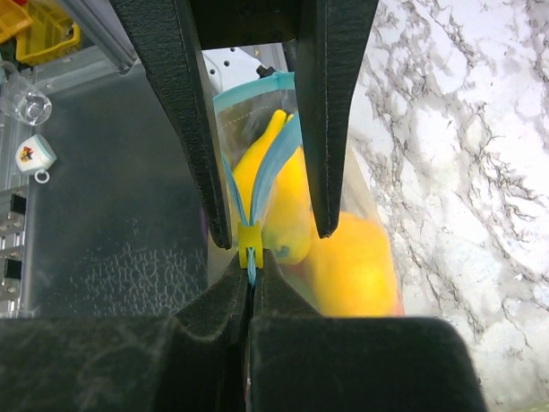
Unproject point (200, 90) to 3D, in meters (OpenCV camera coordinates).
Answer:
(-0.019, -0.029, 0.090)

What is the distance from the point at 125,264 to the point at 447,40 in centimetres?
59.9

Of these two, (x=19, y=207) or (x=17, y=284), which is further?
(x=19, y=207)

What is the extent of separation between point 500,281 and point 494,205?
0.315 feet

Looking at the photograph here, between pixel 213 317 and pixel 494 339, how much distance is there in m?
0.44

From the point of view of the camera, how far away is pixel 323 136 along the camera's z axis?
0.327ft

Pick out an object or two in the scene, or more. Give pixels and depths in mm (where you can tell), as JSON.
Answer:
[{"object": "yellow slider", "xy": [250, 248], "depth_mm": 121}, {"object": "blue zipper", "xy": [268, 172]}]

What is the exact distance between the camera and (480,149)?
471 millimetres

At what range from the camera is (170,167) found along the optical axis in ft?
1.88

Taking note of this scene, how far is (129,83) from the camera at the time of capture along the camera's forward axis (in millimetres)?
654

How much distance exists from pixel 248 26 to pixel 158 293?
0.45 metres

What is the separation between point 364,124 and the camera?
1.708 ft

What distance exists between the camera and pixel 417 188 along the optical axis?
0.47 metres

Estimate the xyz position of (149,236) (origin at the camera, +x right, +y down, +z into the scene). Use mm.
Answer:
(-195, 47, 543)

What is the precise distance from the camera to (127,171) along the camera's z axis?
0.59 m

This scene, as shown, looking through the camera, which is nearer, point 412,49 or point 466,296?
point 466,296

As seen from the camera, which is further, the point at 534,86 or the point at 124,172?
the point at 124,172

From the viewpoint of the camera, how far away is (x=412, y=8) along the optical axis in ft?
1.85
